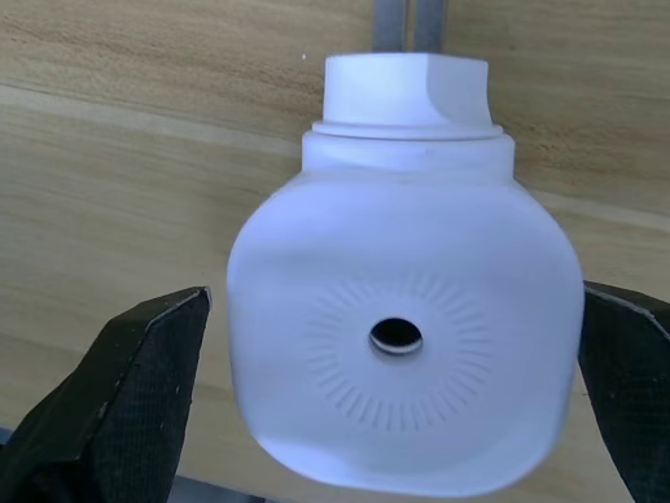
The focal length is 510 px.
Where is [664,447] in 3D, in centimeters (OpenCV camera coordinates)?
(4.6, 2.8, 7.0)

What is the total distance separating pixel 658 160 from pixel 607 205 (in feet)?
0.046

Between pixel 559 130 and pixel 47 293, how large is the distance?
0.147 m

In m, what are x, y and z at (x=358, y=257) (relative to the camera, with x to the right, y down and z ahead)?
(0.003, 0.001, 0.076)

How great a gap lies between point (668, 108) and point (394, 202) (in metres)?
0.072

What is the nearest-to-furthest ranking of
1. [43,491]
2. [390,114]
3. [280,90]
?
[43,491] < [390,114] < [280,90]

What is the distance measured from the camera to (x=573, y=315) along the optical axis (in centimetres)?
7.6

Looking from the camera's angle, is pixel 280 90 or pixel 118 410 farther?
pixel 280 90

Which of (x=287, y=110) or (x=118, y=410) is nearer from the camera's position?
(x=118, y=410)

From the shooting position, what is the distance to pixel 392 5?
0.084 meters

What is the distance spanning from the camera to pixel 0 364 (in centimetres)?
16.8

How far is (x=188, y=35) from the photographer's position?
0.116 m

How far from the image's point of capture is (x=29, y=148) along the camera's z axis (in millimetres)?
135

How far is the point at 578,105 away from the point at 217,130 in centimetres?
8.3

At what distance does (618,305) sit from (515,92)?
50mm

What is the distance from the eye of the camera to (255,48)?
0.114m

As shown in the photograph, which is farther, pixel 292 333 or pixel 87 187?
pixel 87 187

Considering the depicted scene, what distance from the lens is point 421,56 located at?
2.93 inches

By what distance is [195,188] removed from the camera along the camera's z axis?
5.13 inches

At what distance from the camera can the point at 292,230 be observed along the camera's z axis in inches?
3.02

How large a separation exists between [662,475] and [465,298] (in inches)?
1.45

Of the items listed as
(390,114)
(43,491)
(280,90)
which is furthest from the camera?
(280,90)

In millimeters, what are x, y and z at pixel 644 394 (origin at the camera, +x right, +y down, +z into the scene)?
(47, 22, 75)
